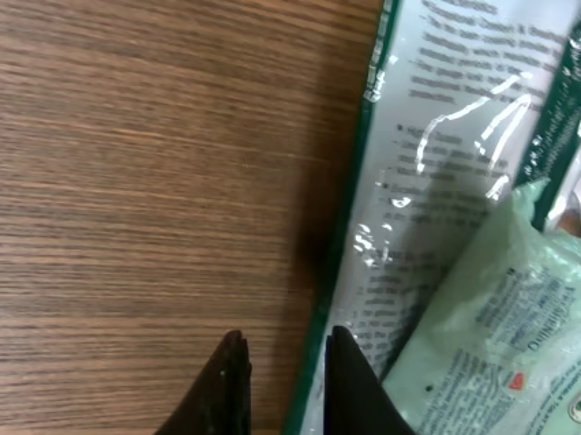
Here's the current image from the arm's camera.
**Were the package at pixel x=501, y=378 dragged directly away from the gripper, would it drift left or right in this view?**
right

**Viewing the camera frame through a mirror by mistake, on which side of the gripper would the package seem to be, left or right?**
left

